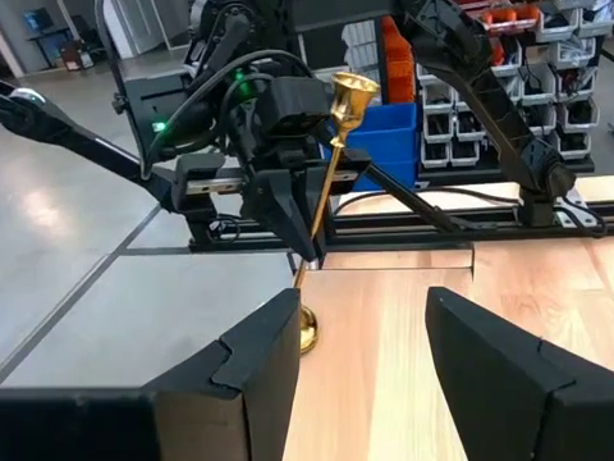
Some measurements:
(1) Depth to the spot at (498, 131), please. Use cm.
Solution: 55.0 cm.
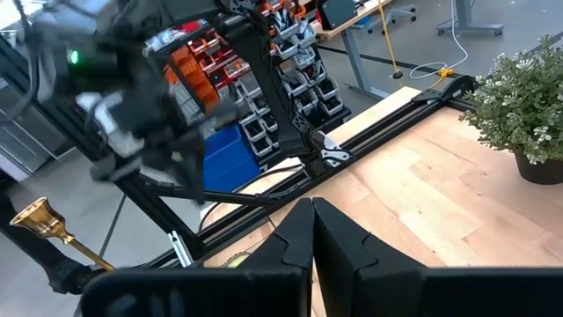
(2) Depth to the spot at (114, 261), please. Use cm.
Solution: 240.9 cm.
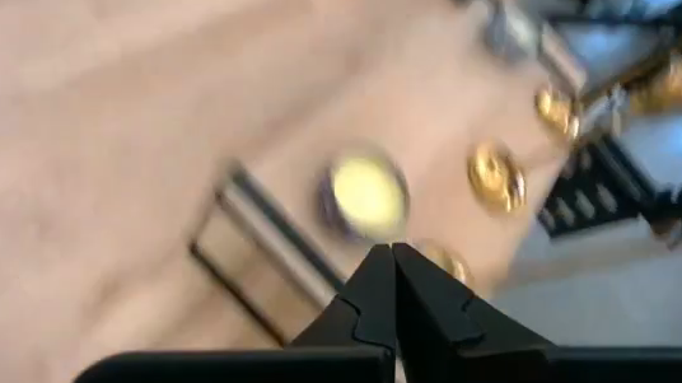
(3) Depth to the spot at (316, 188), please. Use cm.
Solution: 29.0 cm.
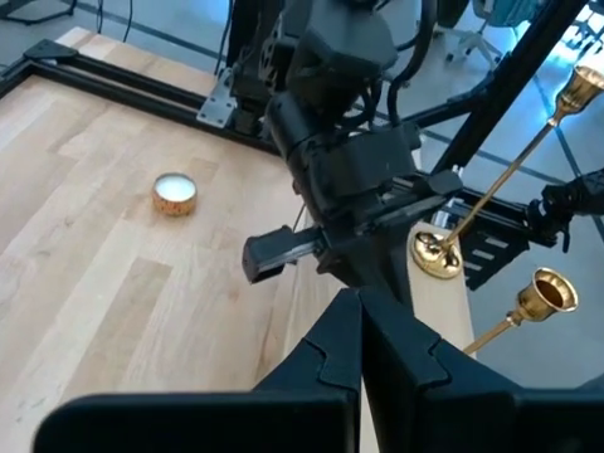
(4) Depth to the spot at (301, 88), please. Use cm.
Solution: 29.6 cm.
